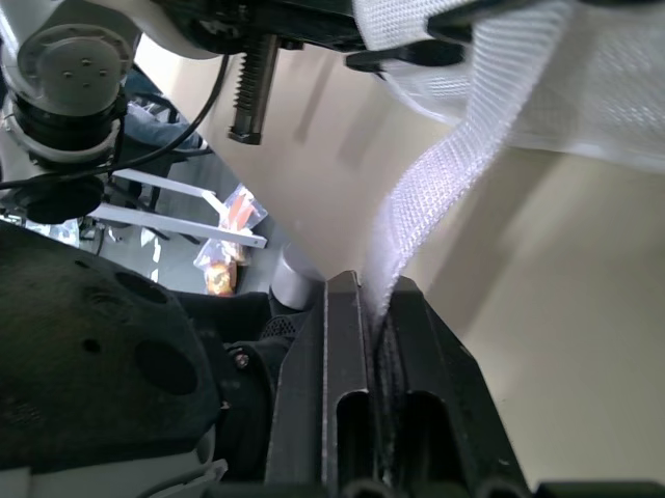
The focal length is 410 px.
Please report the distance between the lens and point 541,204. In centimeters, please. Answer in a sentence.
Point 541,204 is at a depth of 10.8cm.
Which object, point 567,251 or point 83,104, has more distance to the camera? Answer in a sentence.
Between point 567,251 and point 83,104, the greater distance from the camera belongs to point 83,104.
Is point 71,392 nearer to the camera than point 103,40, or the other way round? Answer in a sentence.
Comparing point 103,40 and point 71,392, the smaller distance from the camera belongs to point 71,392.
